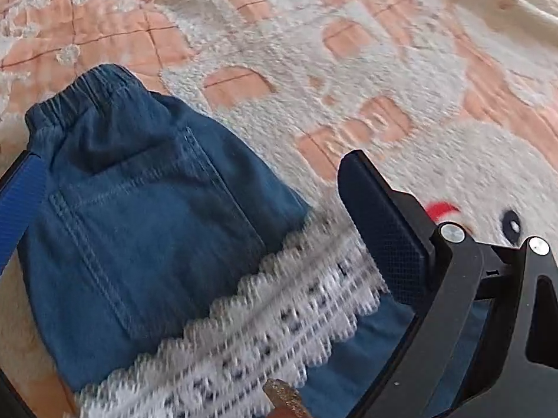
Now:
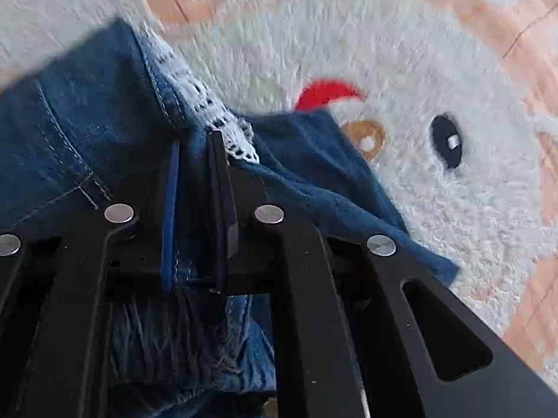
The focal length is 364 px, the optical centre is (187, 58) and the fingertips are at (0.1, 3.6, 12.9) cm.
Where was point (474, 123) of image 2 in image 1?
[528, 209]
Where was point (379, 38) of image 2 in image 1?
[463, 162]
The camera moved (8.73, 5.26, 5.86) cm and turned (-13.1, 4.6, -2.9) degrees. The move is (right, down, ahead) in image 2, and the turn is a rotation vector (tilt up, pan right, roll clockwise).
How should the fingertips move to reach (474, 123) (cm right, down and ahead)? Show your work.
Match in image 1: (528, 209)
Lens distortion: too large to triangulate
Depth by eye ~ 16.5 cm
Right of the camera ~ 17.1 cm
Down from the camera ~ 3.9 cm
Offset = (right, down, depth) - fingertips = (17.1, 3.9, 16.5) - (0.1, 3.6, 12.9) = (17.0, 0.3, 3.6) cm
Between the fingers? no
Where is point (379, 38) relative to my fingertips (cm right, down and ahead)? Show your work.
Match in image 1: (463, 162)
Lens distortion: too large to triangulate
Depth by eye ~ 19.6 cm
Right of the camera ~ 11.4 cm
Down from the camera ~ -1.2 cm
Offset = (right, down, depth) - fingertips = (11.4, -1.2, 19.6) - (0.1, 3.6, 12.9) = (11.3, -4.8, 6.7) cm
Between the fingers? no
